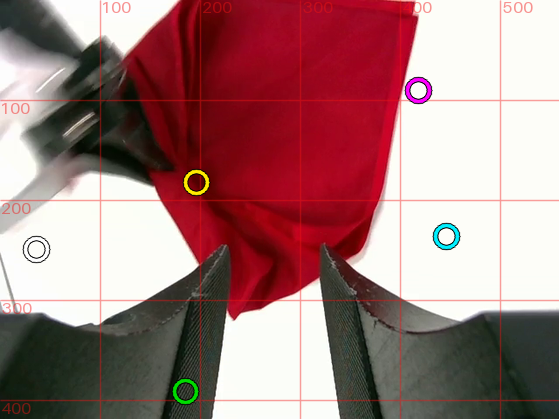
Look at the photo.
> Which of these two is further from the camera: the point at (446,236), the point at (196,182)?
point at (196,182)
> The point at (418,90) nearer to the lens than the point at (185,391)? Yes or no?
no
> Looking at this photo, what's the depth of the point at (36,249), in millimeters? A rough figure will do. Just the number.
311
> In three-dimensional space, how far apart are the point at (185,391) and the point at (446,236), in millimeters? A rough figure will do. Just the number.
220
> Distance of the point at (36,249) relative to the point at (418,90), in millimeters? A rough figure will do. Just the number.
357
